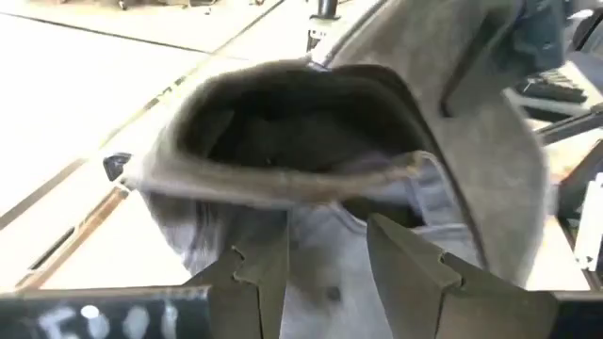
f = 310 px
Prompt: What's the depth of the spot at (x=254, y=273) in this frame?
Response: Its depth is about 6.3 cm.

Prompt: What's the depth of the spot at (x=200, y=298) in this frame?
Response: Its depth is about 3.5 cm.

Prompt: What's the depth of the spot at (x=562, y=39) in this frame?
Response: Its depth is about 16.1 cm.

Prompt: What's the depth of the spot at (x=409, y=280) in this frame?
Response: Its depth is about 7.4 cm.

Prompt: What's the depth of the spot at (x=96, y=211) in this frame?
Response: Its depth is about 46.5 cm.

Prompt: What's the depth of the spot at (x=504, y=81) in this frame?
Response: Its depth is about 16.7 cm.

